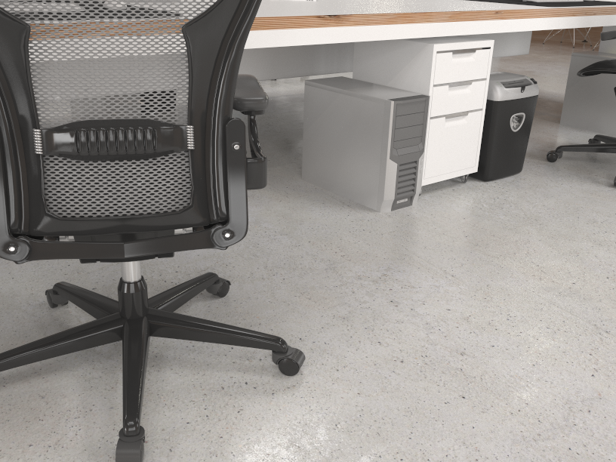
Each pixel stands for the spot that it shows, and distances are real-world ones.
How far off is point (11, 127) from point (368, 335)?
41.0 inches

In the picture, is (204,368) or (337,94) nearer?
(204,368)

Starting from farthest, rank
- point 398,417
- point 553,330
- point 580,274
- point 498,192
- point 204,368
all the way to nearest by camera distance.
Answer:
point 498,192, point 580,274, point 553,330, point 204,368, point 398,417

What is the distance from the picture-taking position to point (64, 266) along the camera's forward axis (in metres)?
2.15

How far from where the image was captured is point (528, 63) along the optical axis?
7.03 metres

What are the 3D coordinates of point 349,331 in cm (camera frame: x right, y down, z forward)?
(11, 27, 183)

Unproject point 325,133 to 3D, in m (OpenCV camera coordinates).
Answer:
(0.08, -0.42, 2.86)

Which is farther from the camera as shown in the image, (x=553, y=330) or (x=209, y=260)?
(x=209, y=260)

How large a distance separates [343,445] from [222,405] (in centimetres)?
29

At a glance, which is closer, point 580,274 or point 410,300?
point 410,300

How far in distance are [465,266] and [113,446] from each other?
131 cm

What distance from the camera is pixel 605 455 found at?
1400 millimetres

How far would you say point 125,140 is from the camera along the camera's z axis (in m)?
1.21

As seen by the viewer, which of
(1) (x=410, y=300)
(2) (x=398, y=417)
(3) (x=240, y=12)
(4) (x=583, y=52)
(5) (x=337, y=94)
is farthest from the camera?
(4) (x=583, y=52)

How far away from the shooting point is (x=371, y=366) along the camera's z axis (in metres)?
1.68

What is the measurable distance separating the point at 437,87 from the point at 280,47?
898 millimetres

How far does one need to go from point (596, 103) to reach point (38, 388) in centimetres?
369

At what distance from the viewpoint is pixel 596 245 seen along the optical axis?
245cm

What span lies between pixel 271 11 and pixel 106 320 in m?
1.25

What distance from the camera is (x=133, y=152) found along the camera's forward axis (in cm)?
122

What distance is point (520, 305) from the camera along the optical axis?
6.57 ft

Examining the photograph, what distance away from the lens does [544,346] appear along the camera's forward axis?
5.87 feet

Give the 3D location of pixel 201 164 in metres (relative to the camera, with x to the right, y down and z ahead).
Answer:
(-0.21, -0.13, 1.29)
